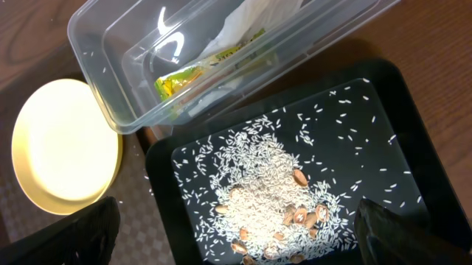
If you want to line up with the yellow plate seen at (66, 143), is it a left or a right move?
The yellow plate seen at (66, 143)? left.
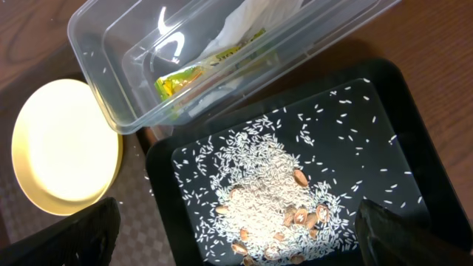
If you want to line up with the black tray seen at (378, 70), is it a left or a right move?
The black tray seen at (378, 70)? right.
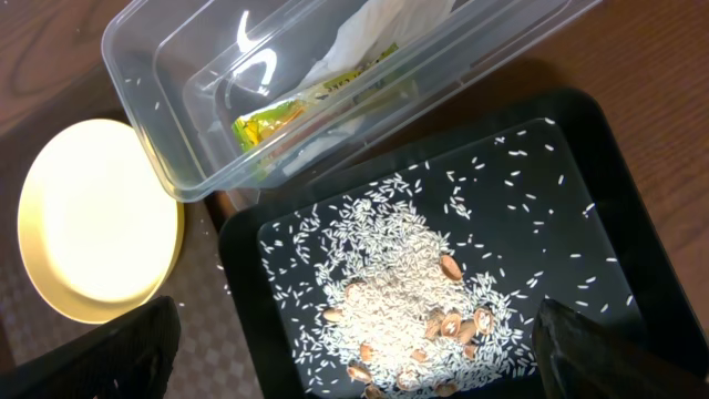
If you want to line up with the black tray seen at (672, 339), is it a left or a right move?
The black tray seen at (672, 339)? right.
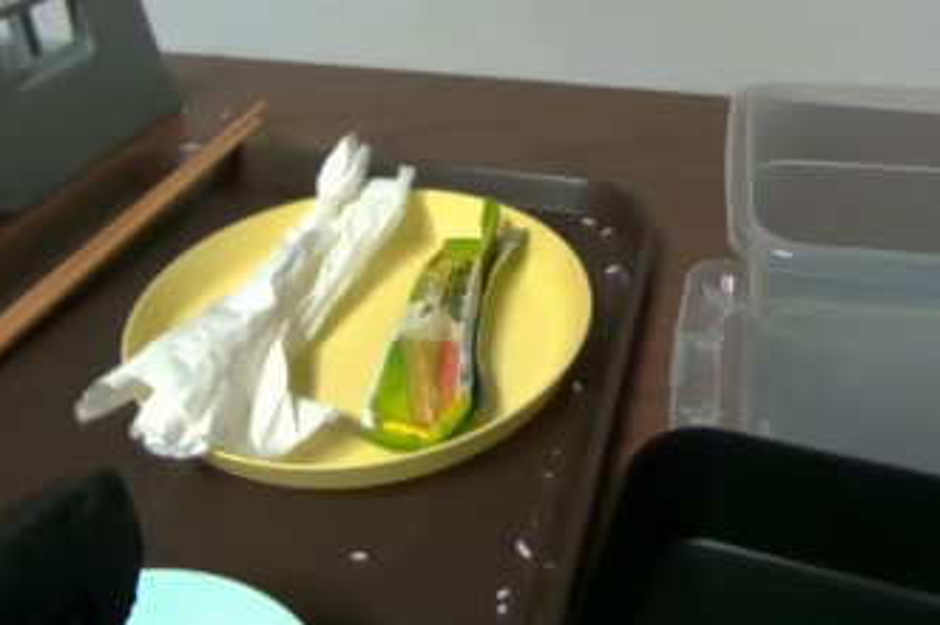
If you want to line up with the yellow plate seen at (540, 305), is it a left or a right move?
The yellow plate seen at (540, 305)? left.
